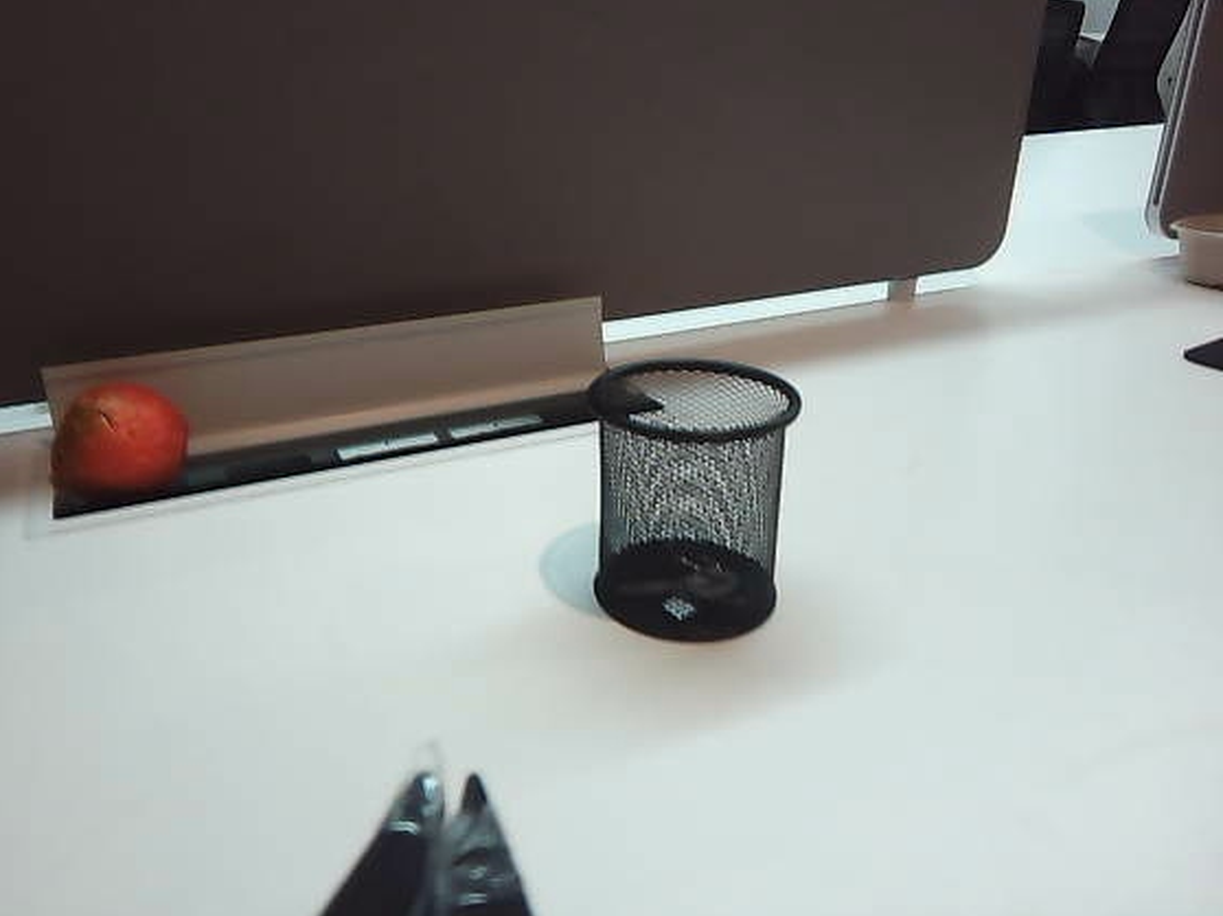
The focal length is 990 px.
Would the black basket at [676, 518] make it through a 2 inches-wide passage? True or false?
False.
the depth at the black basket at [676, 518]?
16 inches.
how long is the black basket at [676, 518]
5 inches.
